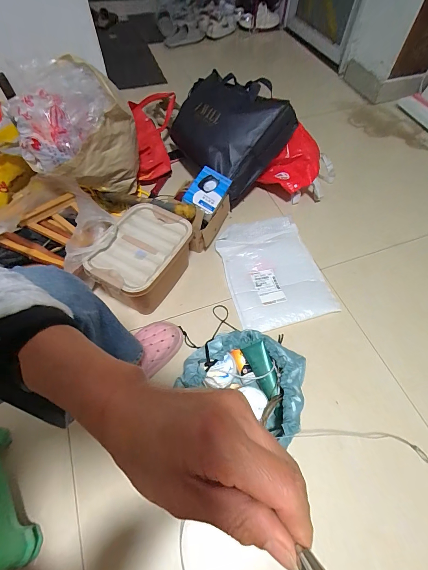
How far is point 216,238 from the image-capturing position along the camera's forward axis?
970 mm

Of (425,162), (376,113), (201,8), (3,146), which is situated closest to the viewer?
(3,146)

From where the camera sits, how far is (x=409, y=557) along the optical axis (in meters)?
0.604

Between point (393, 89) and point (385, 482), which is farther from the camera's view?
point (393, 89)

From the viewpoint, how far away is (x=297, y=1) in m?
1.842

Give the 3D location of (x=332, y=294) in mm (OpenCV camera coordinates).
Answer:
(350, 27, 870)

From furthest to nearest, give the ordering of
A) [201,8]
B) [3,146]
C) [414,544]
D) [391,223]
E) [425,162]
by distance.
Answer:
[201,8]
[425,162]
[391,223]
[3,146]
[414,544]

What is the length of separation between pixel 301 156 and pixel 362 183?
1.054ft

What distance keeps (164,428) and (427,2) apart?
69.87 inches

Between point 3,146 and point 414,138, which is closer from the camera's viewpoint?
point 3,146

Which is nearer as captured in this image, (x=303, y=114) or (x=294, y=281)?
(x=294, y=281)

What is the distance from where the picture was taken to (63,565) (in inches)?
22.31

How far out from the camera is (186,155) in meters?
1.163

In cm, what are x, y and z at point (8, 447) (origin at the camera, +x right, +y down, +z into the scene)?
(-45.7, 36.0, 65.5)

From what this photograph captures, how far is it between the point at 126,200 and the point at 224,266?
0.425 m

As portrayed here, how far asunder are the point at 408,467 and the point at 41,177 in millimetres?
1171

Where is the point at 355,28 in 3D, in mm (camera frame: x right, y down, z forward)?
(698, -1271, 1459)

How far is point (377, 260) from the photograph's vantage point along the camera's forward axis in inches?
37.76

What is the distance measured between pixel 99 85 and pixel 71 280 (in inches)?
26.66

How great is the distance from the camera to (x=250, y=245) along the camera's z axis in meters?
0.963

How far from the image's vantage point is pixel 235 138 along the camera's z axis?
924 mm

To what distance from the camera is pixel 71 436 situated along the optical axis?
2.182 feet

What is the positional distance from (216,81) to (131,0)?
5.411 feet
